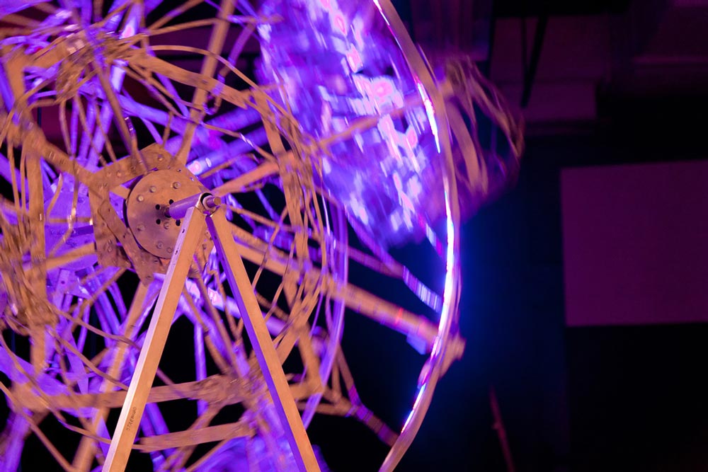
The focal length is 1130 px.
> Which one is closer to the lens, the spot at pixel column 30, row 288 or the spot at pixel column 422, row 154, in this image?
The spot at pixel column 30, row 288.
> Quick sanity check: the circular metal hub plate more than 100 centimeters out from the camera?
Yep.
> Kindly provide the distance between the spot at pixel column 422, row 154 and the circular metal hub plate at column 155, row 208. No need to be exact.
51 centimeters.
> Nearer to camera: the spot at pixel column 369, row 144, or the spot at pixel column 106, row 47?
The spot at pixel column 106, row 47.
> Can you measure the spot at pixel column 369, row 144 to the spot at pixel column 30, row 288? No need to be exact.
70 centimeters.
